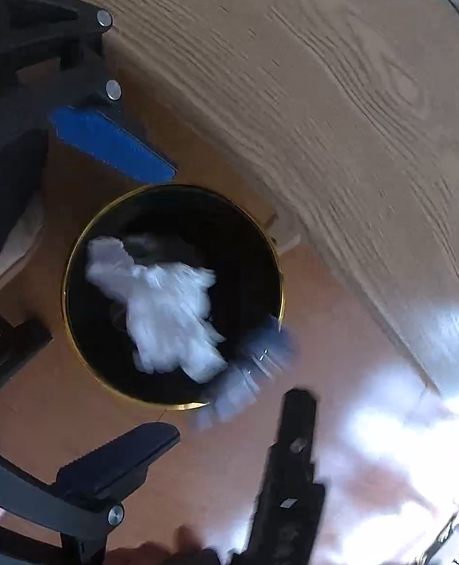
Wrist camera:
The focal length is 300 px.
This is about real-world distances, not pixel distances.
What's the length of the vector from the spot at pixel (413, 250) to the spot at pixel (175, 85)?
~16.2 centimeters
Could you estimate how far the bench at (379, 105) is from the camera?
~14.2 centimeters
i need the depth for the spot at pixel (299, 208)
~12.8 centimeters
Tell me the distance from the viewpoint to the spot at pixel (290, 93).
~12.2 centimeters
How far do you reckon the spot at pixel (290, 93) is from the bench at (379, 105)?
~6.7 centimeters
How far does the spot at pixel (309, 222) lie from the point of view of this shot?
~13.1 centimeters
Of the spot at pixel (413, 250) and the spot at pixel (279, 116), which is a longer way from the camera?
the spot at pixel (413, 250)
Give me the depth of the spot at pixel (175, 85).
~10.5 centimeters
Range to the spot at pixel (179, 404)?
~32.8 centimeters
